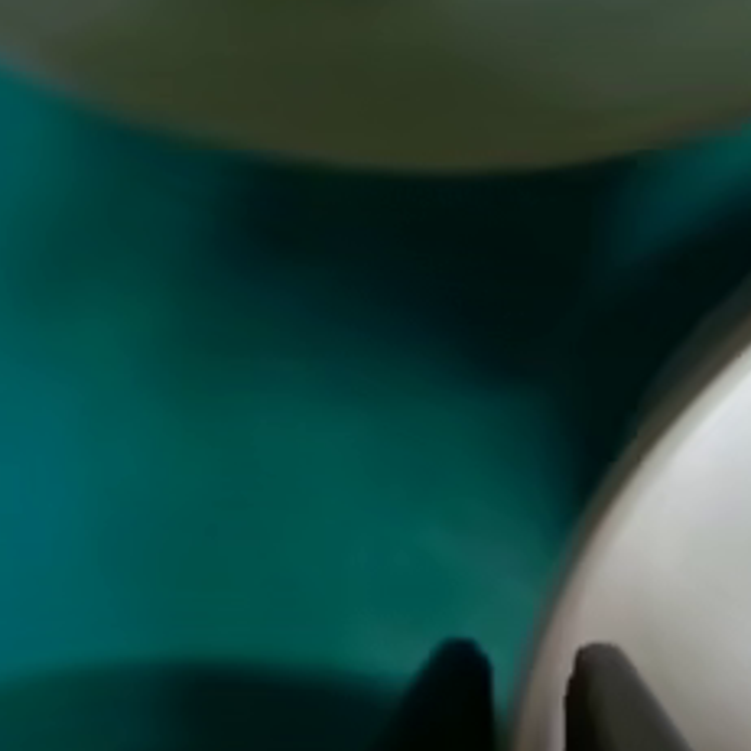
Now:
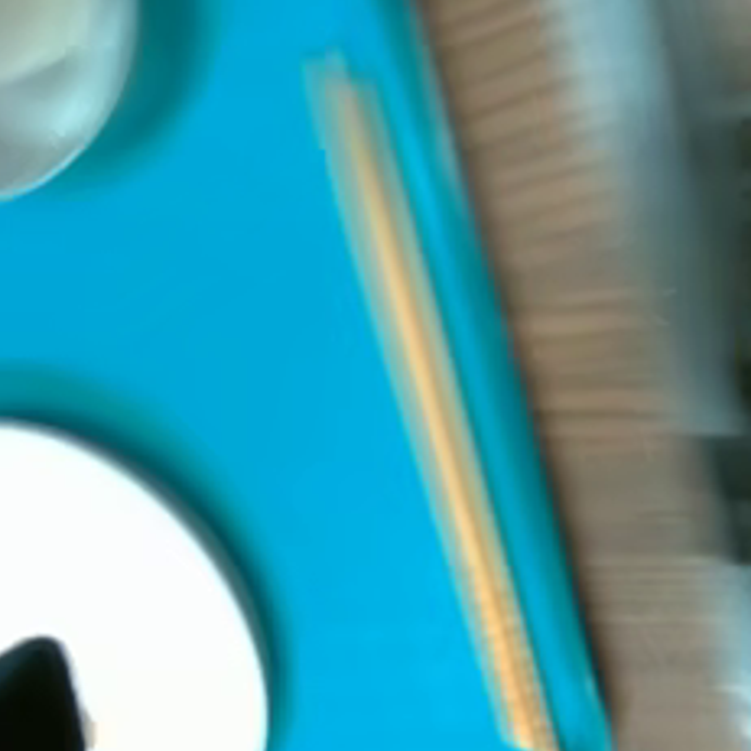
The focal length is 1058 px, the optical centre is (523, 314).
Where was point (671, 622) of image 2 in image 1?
out of view
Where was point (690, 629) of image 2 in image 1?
out of view
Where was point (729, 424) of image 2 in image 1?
out of view
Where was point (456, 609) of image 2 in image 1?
out of view
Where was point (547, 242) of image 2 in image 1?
out of view
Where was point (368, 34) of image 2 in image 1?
out of view
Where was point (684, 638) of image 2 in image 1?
out of view
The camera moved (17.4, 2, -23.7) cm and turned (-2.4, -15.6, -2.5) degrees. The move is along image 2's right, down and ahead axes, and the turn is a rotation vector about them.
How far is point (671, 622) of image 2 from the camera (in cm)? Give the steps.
In image 1: out of view, so can't triangulate
Estimated depth ≈ 33.6 cm
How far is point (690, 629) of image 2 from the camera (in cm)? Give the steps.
In image 1: out of view, so can't triangulate
Estimated depth ≈ 33.4 cm
